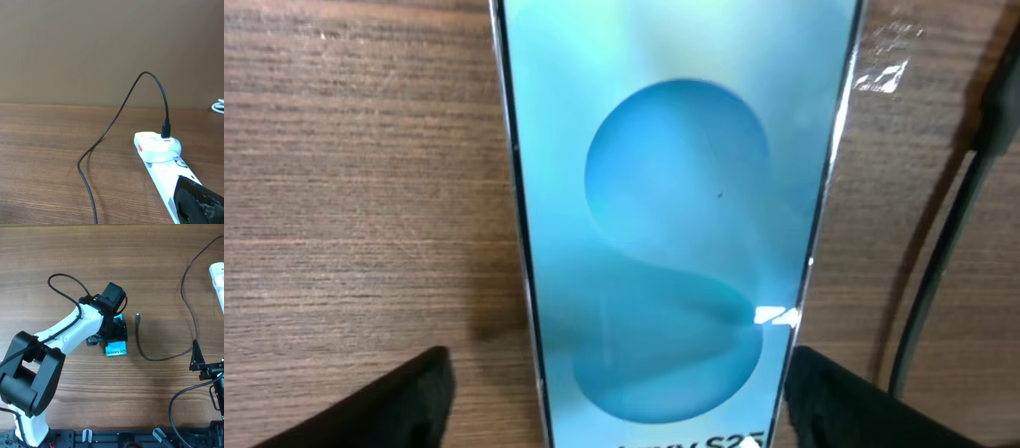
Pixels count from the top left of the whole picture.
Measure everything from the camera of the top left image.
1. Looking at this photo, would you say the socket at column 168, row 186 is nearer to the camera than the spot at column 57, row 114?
yes
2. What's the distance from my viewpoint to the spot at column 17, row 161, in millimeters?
371 millimeters
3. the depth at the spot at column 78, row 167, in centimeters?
37.3 centimeters
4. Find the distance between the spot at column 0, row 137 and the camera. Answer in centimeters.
44.2 centimeters
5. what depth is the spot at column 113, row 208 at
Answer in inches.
11.8 inches
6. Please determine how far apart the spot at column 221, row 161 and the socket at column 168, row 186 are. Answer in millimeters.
164 millimeters
